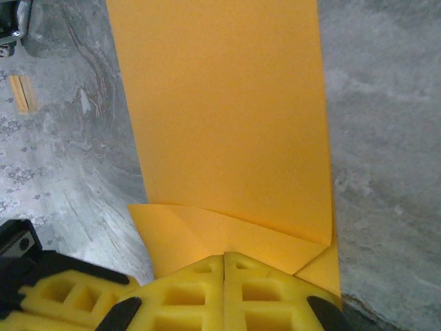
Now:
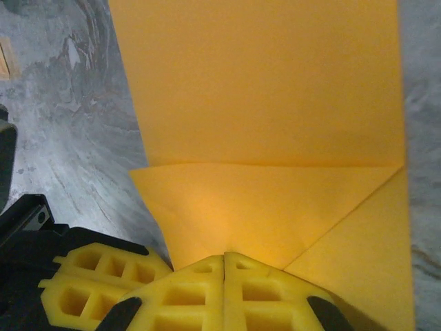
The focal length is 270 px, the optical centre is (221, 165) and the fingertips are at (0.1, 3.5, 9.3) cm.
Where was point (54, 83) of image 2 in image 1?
[68, 124]
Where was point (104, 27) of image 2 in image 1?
[110, 86]
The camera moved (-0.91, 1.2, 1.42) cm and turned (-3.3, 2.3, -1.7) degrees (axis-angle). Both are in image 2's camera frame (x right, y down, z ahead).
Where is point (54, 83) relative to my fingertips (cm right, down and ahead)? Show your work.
Same point in image 1: (68, 124)
Lens distortion: small
With the camera's turn undone = (68, 124) rotated by (3.3, -2.3, 1.7) degrees = (53, 102)
Shift in y = 102 - 83 = 19 px
Pixels from centre = 102 - 165 = -63 px
Depth = (focal length * move down - pixels from centre * move ahead) / shift = (270 * 1.2 - (-63) * 1.42) / 19 = (324 - (-89.46)) / 19 = 413.46 / 19 = 21.8 cm
Right of the camera = (x - centre x) * depth / focal length = (54 - 221) * 21.8 / 270 = -13.5 cm
Down from the camera = (y - centre y) * depth / focal length = (83 - 165) * 21.8 / 270 = -6.6 cm
From the fingertips = (right, down, depth) - fingertips = (-13.5, -6.6, 21.8) - (0.1, 3.5, 9.3) = (-13.6, -10.1, 12.5) cm
Between the fingers? no
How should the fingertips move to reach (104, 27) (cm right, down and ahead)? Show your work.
Same point in image 1: (110, 86)
Lens distortion: small
With the camera's turn undone = (110, 86) rotated by (3.3, -2.3, 1.7) degrees = (98, 64)
Shift in y = 64 - 27 = 37 px
Pixels from centre = 64 - 165 = -101 px
Depth = (focal length * move down - pixels from centre * move ahead) / shift = (270 * 1.2 - (-101) * 1.42) / 37 = (324 - (-143.42)) / 37 = 467.42 / 37 = 12.6 cm
Right of the camera = (x - centre x) * depth / focal length = (104 - 221) * 12.6 / 270 = -5.5 cm
Down from the camera = (y - centre y) * depth / focal length = (27 - 165) * 12.6 / 270 = -6.4 cm
From the fingertips = (right, down, depth) - fingertips = (-5.5, -6.4, 12.6) - (0.1, 3.5, 9.3) = (-5.6, -9.9, 3.3) cm
Between the fingers? no
